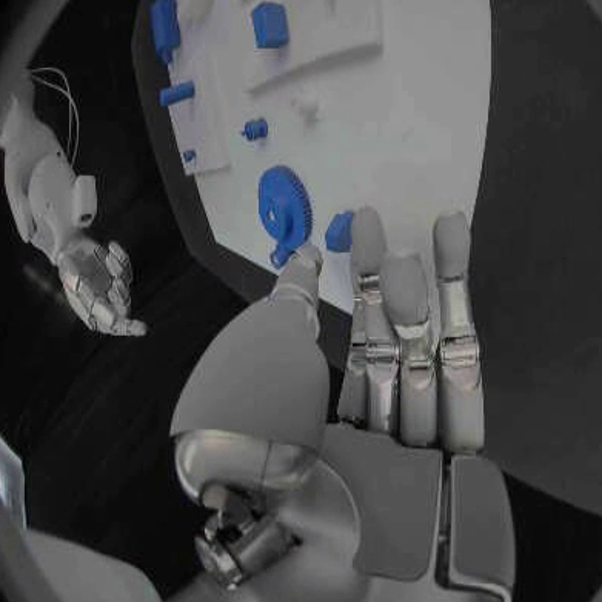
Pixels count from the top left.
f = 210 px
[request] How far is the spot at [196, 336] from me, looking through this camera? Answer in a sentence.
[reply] From the viewpoint of this photo, the spot at [196, 336] is 82.4 cm away.
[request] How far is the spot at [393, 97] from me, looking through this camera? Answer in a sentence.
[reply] From the viewpoint of this photo, the spot at [393, 97] is 8.8 cm away.
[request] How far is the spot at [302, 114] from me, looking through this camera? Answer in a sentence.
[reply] From the viewpoint of this photo, the spot at [302, 114] is 12.2 cm away.
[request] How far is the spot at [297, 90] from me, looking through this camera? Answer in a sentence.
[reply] From the viewpoint of this photo, the spot at [297, 90] is 12.4 cm away.
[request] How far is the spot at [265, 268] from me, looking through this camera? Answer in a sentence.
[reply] From the viewpoint of this photo, the spot at [265, 268] is 29.9 cm away.
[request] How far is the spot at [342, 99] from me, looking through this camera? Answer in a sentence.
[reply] From the viewpoint of this photo, the spot at [342, 99] is 10.9 cm away.
